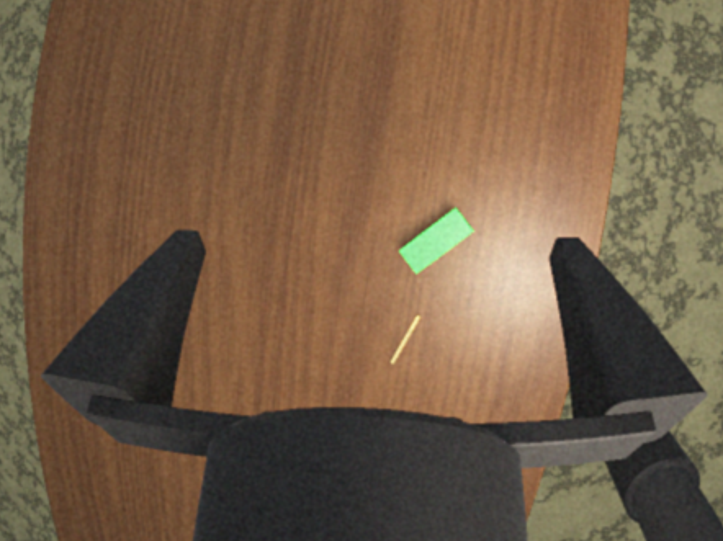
The axial distance from the jaws to the surface at x=291, y=90 is 12.5 in.
The remaining forward travel before the fingers are even with the driver bit is 5.8 in.
The forward distance from the fingertips along the gripper's axis to the block is 7.8 in.
Laterally, the block lies away from the gripper tips by 1.6 in to the right.
